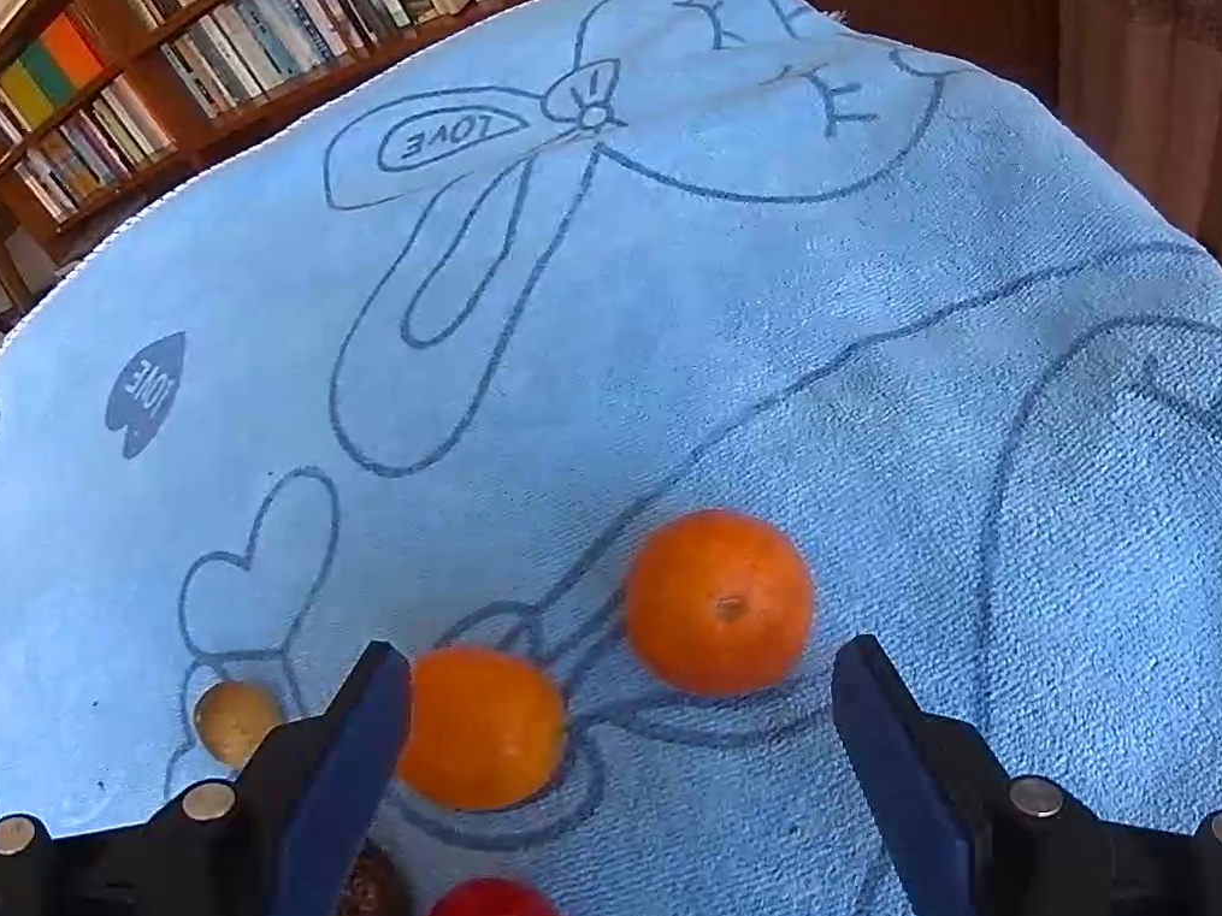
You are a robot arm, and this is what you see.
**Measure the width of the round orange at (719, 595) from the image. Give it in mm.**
I'd estimate 38 millimetres.

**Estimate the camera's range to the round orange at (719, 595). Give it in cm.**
Looks like 13.9 centimetres.

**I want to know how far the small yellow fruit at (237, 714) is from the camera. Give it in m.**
The depth is 0.174 metres.

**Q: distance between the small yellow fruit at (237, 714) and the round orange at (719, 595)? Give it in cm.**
Around 13.5 centimetres, point to point.

